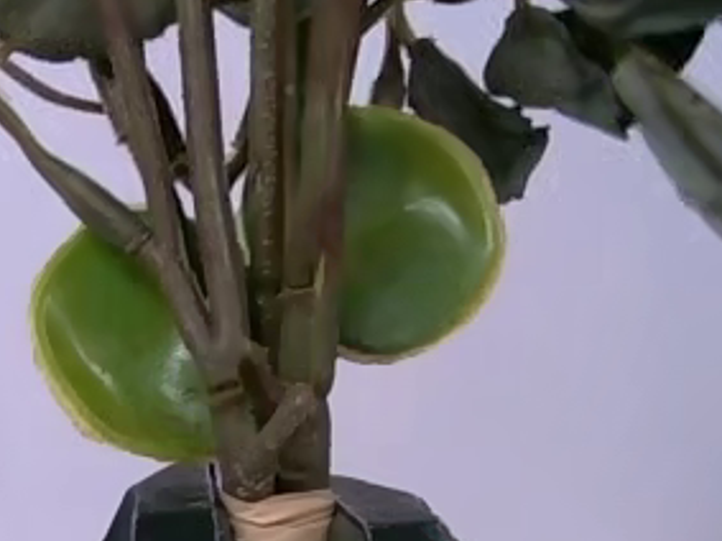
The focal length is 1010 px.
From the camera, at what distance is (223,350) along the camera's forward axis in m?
0.086

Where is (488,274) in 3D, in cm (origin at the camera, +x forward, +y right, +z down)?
(10.2, 1.2, 0.1)

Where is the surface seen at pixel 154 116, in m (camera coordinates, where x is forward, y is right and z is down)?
(0.090, -0.018, -0.014)

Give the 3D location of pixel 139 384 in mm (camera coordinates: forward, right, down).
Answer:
(93, -21, 11)

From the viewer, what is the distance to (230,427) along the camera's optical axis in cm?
8.7

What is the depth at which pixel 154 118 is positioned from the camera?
0.090 metres

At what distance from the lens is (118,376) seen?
9.3 cm

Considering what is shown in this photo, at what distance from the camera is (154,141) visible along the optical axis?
0.293ft

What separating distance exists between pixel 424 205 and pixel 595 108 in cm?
3.0

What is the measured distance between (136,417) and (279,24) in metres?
0.037

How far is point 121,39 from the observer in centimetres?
8.9

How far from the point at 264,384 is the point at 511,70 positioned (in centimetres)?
5.5

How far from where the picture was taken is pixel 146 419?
92 millimetres

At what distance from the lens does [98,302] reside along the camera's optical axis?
9.4 centimetres

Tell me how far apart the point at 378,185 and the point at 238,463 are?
3.0 cm

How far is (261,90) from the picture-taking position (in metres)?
0.089
